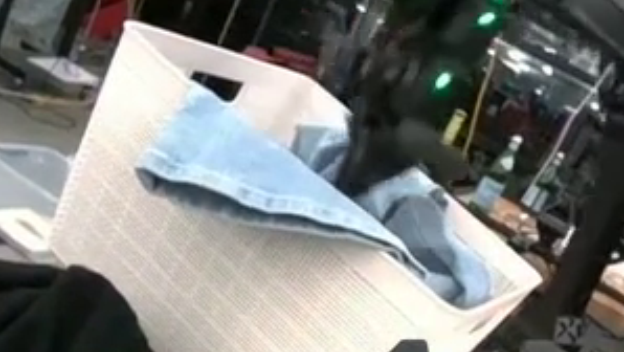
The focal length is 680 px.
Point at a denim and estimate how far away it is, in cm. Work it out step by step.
Pixel: (214, 162)
Endpoints: (163, 128), (459, 239)
Size in pixels = √((459 − 163)² + (239 − 128)²) = 316 px
Physical size ≈ 24.3 cm
Distance from the camera = focal length × physical size ÷ size in pixels = 680 × 24.3 ÷ 316 = 52.3 cm
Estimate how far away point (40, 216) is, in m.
2.760
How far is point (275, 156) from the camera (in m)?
0.487
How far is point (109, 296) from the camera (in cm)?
49.8
